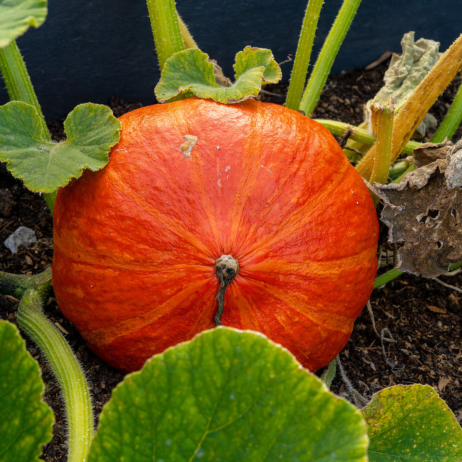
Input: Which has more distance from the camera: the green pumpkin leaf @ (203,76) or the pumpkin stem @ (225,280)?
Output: The green pumpkin leaf is the more distant one.
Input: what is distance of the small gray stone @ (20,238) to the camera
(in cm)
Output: Its depth is about 74.8 cm.
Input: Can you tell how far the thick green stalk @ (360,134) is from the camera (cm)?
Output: The camera is 74.2 cm from the thick green stalk @ (360,134).
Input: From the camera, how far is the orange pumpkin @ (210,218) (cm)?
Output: Around 58.8 cm.
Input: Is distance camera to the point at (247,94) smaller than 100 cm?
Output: Yes
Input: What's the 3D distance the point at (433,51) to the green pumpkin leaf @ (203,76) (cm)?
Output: My estimate is 26.3 cm.
